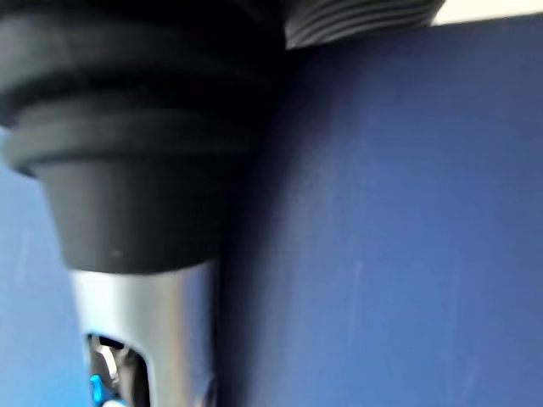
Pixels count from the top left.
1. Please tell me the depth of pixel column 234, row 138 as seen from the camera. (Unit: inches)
3in
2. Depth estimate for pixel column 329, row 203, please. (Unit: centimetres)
9cm
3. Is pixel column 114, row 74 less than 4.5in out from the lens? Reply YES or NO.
YES
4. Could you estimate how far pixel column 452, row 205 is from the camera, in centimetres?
8cm
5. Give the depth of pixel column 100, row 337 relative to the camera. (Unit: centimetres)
9cm
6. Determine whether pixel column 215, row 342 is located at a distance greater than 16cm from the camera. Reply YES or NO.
NO
